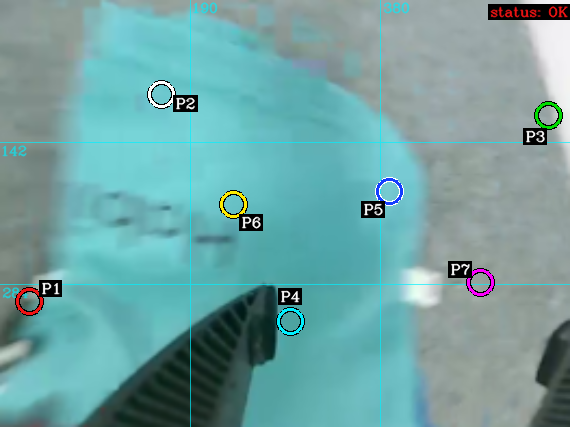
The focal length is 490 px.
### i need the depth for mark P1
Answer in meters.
0.246

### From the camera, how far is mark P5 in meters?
0.315

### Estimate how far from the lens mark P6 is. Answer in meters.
0.274

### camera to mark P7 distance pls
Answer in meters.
0.322

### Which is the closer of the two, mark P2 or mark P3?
mark P2

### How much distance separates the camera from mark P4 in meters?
0.272

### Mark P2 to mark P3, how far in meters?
0.297

